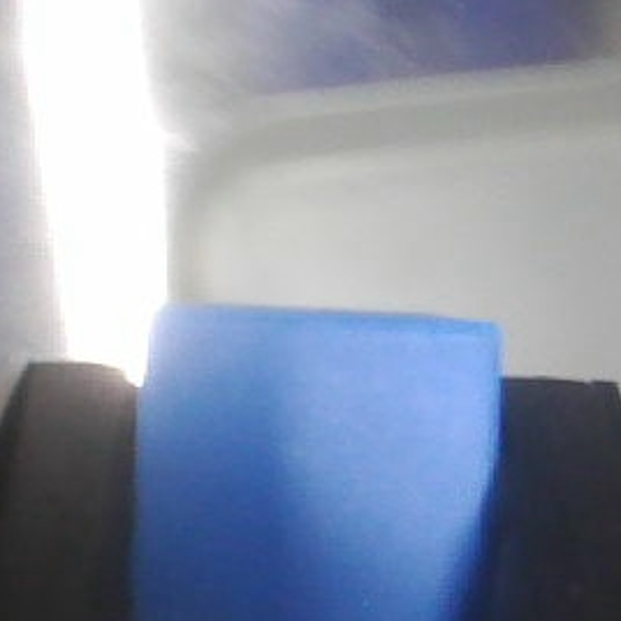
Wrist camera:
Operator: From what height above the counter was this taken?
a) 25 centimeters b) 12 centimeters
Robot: a
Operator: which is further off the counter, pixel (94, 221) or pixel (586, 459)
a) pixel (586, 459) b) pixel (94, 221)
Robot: a
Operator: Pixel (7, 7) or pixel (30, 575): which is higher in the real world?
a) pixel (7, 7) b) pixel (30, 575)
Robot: b
